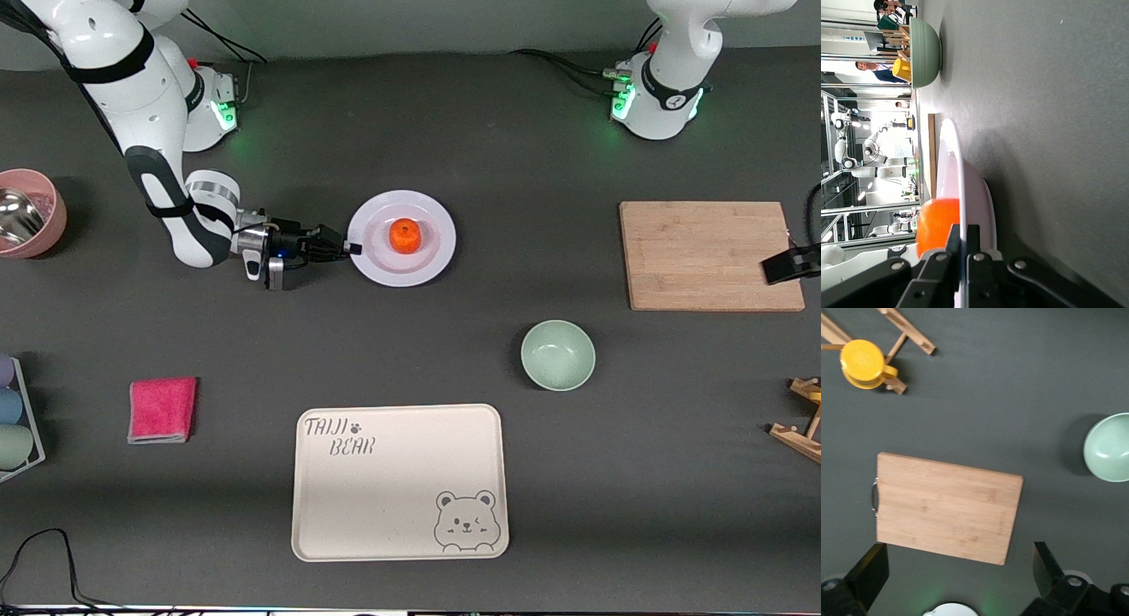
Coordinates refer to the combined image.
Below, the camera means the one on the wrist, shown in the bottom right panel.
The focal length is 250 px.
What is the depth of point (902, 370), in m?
0.51
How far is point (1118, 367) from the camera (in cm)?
47.3
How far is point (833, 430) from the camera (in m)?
0.57
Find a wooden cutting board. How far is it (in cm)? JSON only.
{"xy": [946, 507], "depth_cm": 58.8}
